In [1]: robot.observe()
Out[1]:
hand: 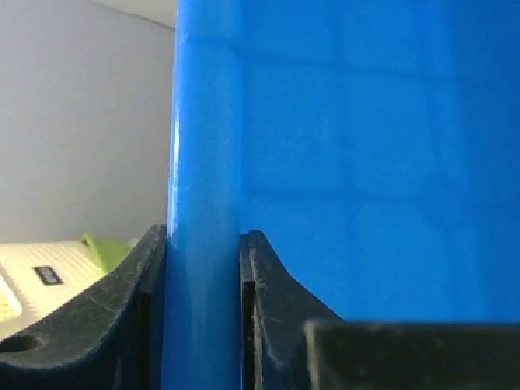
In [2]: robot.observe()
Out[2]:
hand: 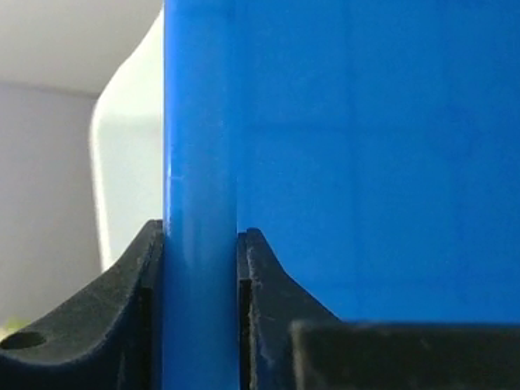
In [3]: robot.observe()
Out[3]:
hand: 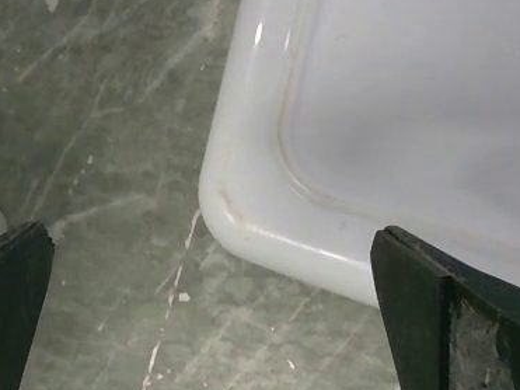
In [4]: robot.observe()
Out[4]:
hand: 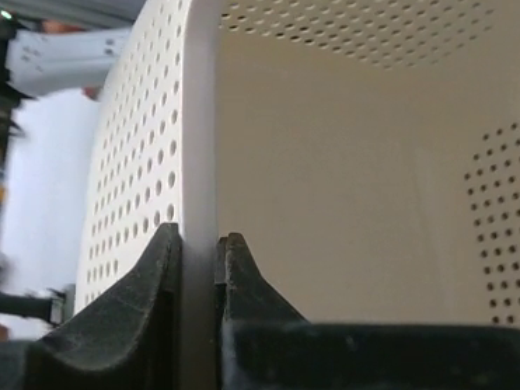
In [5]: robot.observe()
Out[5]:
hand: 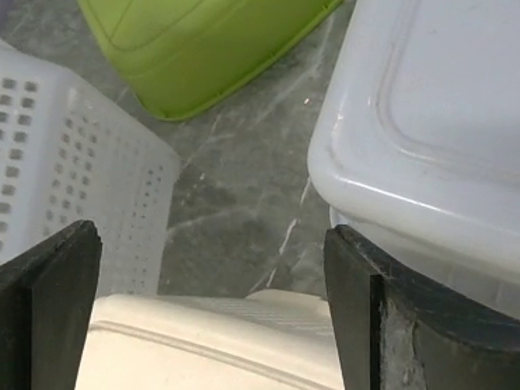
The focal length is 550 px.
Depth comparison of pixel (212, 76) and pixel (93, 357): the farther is pixel (212, 76).
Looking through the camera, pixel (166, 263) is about forty-nine centimetres away.
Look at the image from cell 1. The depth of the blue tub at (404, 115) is twenty-five centimetres.
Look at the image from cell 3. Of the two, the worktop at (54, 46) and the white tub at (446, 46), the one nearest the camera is the white tub.
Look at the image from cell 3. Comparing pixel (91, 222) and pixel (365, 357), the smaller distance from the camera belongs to pixel (365, 357).
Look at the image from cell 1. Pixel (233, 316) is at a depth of twelve centimetres.
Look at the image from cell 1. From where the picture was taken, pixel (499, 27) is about twenty-seven centimetres away.
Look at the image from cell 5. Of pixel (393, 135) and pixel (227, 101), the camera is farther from pixel (227, 101).
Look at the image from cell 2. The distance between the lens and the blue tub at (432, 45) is twenty-two centimetres.
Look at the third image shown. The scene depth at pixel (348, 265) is twenty-one centimetres.
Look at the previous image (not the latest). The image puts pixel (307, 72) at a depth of thirty-five centimetres.
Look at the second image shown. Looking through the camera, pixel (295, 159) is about twenty centimetres away.
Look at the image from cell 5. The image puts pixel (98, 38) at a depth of forty-eight centimetres.
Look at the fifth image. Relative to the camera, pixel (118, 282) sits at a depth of forty-two centimetres.
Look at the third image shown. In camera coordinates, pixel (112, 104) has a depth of forty-one centimetres.
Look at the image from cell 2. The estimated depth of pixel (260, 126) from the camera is twenty centimetres.
